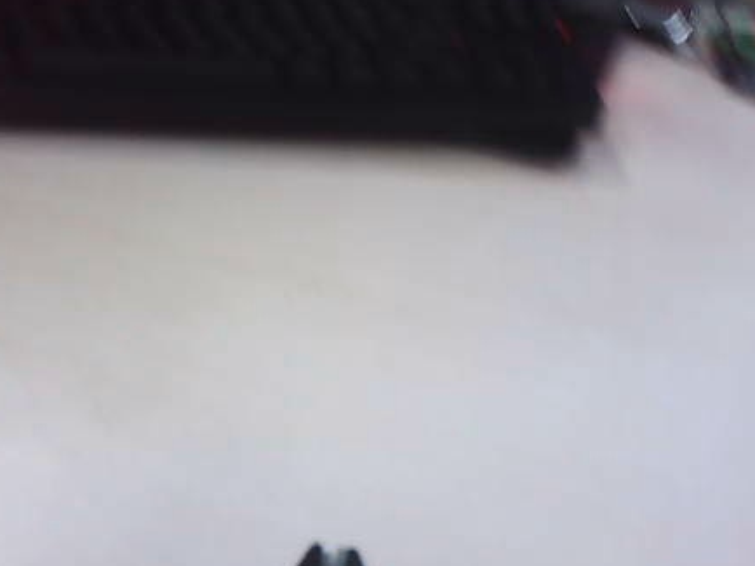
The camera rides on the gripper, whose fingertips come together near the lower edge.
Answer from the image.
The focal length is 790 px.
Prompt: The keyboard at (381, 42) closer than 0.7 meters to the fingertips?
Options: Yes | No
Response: Yes

